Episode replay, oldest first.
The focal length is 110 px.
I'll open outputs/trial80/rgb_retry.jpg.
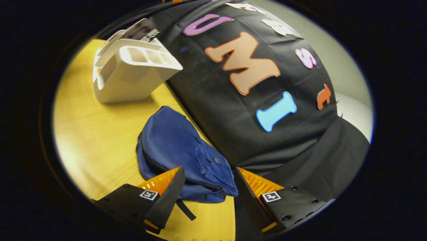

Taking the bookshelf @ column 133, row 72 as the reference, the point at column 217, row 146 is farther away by 0.588 metres.
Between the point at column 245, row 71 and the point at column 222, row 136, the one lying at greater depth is the point at column 222, row 136.
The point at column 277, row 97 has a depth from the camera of 0.547 metres.
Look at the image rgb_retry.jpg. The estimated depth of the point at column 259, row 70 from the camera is 0.484 metres.
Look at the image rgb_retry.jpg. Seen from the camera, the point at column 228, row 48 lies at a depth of 0.443 metres.
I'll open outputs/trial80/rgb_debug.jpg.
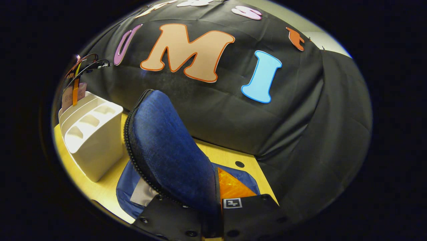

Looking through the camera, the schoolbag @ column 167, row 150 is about 0.077 metres away.
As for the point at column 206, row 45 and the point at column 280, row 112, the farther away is the point at column 280, row 112.
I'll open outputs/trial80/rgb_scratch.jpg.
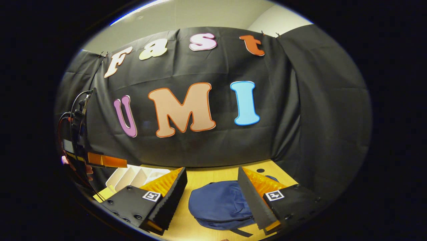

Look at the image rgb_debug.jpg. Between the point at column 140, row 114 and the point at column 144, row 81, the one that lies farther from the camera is the point at column 144, row 81.
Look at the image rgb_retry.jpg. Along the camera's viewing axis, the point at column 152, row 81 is 0.241 metres out.
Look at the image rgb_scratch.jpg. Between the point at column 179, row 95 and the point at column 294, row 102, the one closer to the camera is the point at column 179, row 95.
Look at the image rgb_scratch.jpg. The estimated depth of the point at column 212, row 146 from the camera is 0.645 metres.
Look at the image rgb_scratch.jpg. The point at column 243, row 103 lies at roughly 0.621 metres from the camera.
